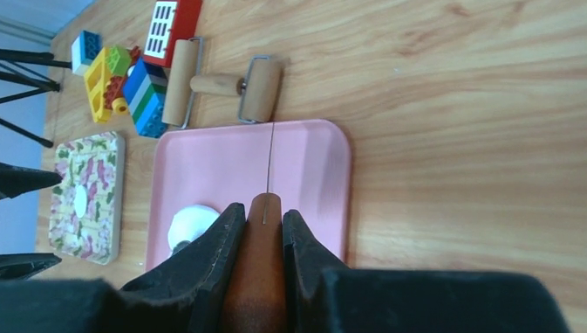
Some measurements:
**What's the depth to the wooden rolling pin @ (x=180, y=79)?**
460 mm

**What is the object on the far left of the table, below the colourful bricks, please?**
A floral-patterned rectangular object

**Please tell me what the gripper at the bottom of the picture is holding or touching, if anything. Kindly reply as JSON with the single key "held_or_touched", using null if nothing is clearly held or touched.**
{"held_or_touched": "a brown handle-like object with a thin, straight tip"}

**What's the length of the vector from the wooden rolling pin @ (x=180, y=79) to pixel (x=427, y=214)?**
334 mm

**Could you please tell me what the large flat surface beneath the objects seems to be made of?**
It seems to be made of light-coloured wood.

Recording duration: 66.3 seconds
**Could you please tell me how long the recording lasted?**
The recording lasted 66.3 seconds.

